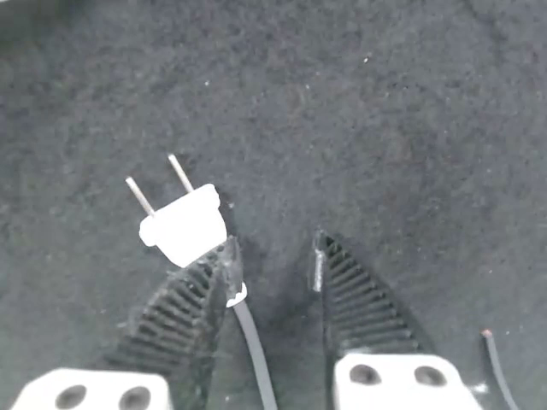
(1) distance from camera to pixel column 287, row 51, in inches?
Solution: Roughly 4.3 inches.
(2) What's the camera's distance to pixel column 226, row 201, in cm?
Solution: Depth: 12.0 centimetres.
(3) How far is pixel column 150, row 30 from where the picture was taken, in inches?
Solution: Around 4.0 inches.
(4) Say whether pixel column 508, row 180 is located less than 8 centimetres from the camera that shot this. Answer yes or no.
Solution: No
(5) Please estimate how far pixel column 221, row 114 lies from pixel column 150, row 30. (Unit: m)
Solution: Around 0.028 metres.
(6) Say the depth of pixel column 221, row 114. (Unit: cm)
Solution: It's 11.2 centimetres away.
